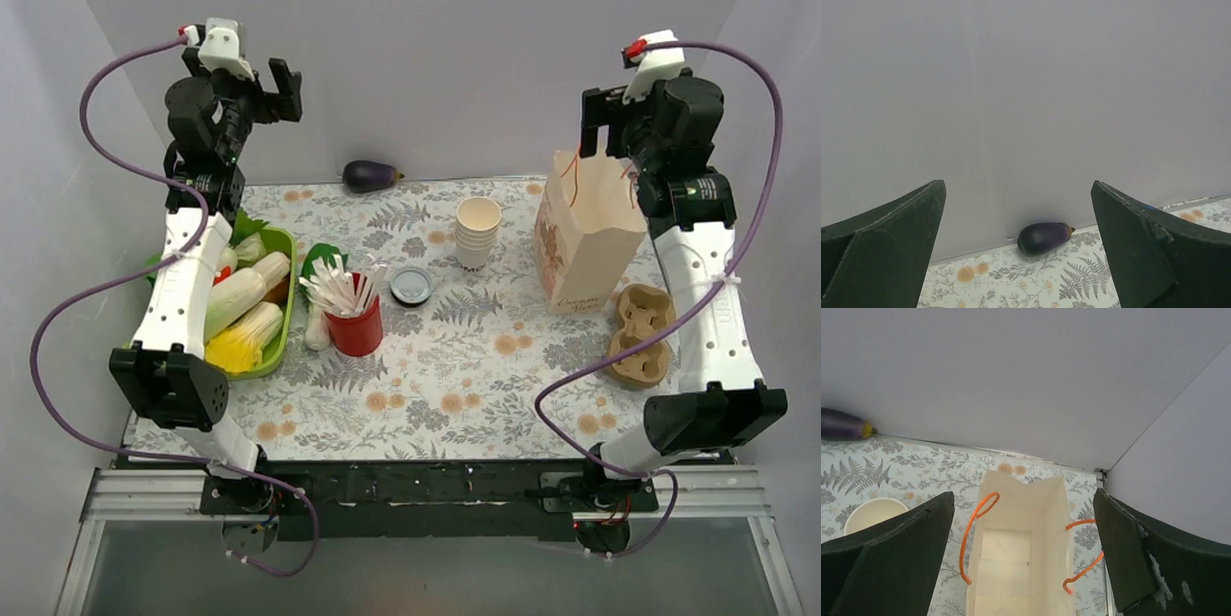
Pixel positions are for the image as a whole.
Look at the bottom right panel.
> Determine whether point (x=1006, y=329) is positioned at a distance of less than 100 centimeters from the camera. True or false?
True.
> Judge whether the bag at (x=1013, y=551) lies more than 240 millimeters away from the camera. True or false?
True.
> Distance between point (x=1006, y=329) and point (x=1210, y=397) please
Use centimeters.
35.4 centimeters.
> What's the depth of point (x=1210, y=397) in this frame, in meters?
0.410 meters.
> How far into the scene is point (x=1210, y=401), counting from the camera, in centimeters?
40.9 centimeters.
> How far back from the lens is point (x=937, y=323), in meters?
0.412 meters.
